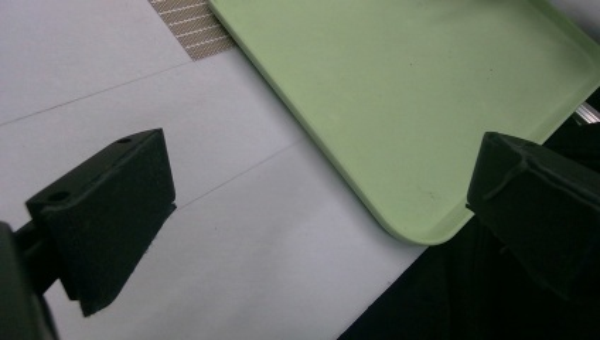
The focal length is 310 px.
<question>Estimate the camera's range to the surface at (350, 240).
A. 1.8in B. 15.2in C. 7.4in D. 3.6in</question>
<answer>C</answer>
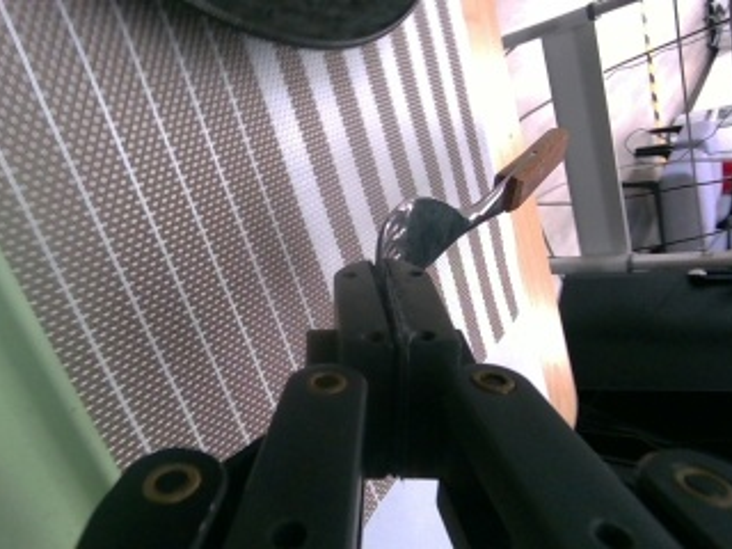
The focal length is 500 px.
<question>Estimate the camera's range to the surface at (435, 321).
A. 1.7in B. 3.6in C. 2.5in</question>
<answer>B</answer>
